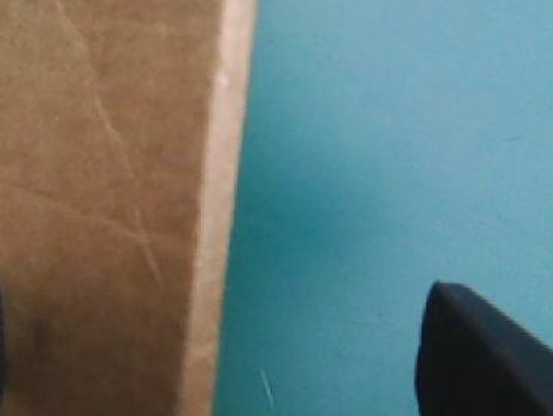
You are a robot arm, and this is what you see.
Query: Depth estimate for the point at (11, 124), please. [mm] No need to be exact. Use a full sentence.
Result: From the lens, the point at (11, 124) is about 127 millimetres away.
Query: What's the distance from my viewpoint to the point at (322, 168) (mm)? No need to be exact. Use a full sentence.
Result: The range from the camera to the point at (322, 168) is 199 millimetres.
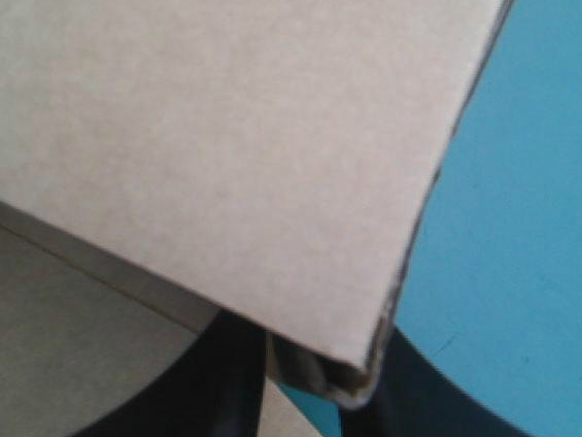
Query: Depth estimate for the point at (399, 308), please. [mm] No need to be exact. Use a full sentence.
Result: From the lens, the point at (399, 308) is about 258 millimetres away.
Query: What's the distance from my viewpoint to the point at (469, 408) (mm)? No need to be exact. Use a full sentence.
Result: The range from the camera to the point at (469, 408) is 74 millimetres.
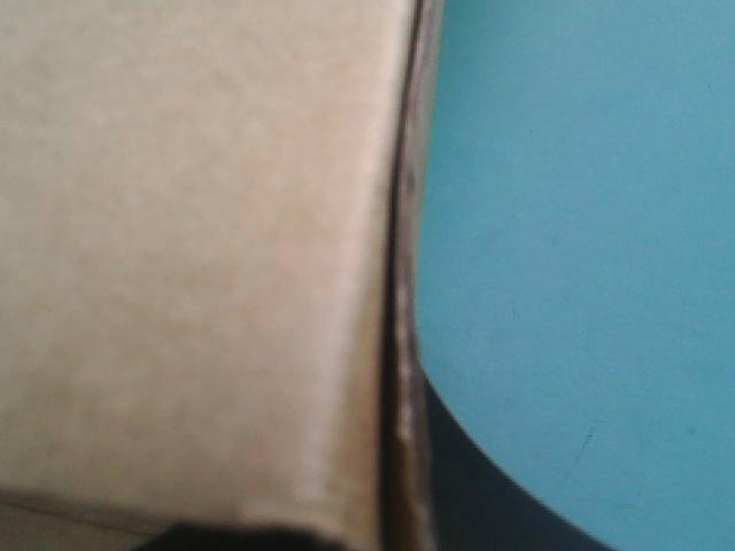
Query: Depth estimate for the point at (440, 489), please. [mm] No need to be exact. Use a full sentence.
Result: From the lens, the point at (440, 489) is about 74 millimetres away.
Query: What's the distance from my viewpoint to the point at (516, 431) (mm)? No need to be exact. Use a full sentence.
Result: The range from the camera to the point at (516, 431) is 217 millimetres.
